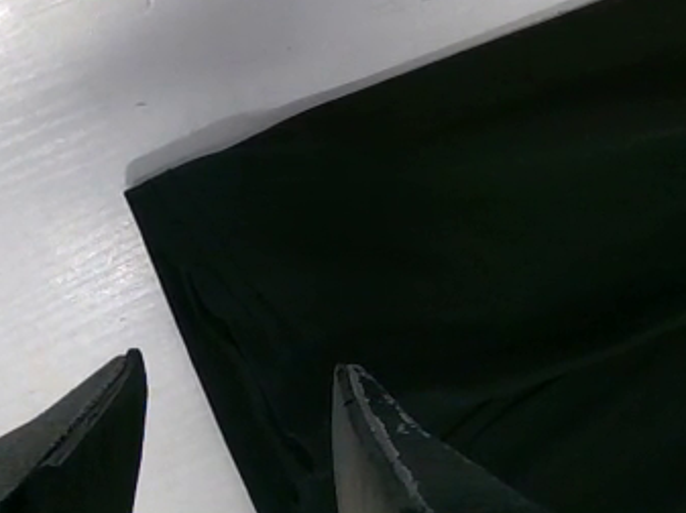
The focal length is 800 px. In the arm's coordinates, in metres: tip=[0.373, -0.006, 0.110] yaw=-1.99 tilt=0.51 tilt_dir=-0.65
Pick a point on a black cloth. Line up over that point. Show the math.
Black cloth: pixel (613, 239)
Going straight down, the gripper lands at: (212, 223)
Error right in the picture ≈ 0.130 m
Error up in the picture ≈ -0.009 m
Picture right, in the arm's axes = (cos(yaw), sin(yaw)) = (cos(-1.99), sin(-1.99)) = (-0.407, -0.913)
Picture up, in the arm's axes = (-sin(yaw), cos(yaw)) = (0.913, -0.407)
Move = error right × picture right + error up × picture up = 0.130 × (-0.407, -0.913) + (-0.009) × (0.913, -0.407) = (-0.061, -0.115) m
Goal = tip + move = (0.373, -0.006) + (-0.061, -0.115) = (0.312, -0.121) m
Distance to move = √((-0.061)² + (-0.115)²) = 0.130 m
Lined up already (within 0.02 m)? 0.130 ≥ 0.02, so no
